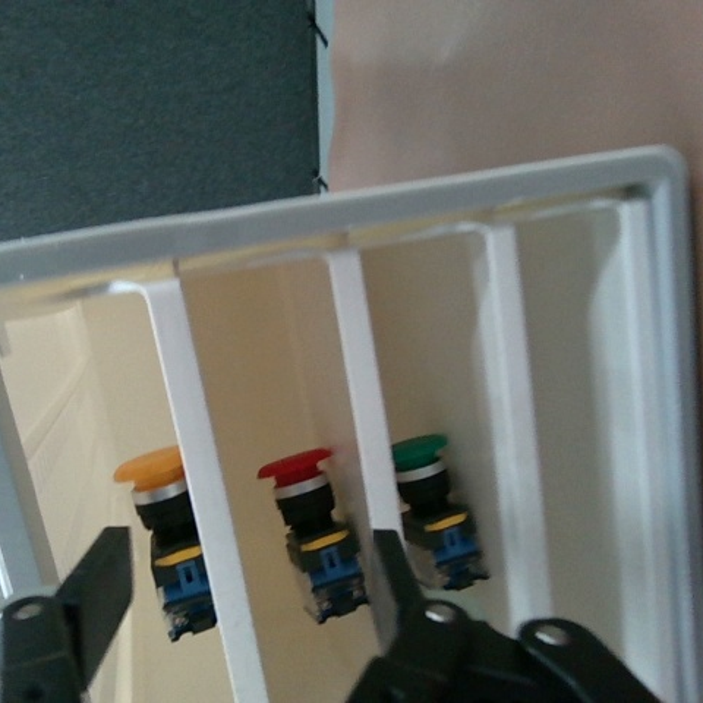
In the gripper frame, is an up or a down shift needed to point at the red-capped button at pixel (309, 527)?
down

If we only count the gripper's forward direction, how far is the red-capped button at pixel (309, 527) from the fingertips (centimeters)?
11.3 cm

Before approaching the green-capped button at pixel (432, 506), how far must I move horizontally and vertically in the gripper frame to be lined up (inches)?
3.5 in right; 1.1 in down

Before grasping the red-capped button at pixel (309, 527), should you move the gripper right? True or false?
true

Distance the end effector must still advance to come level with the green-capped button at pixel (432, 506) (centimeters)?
13.6 cm

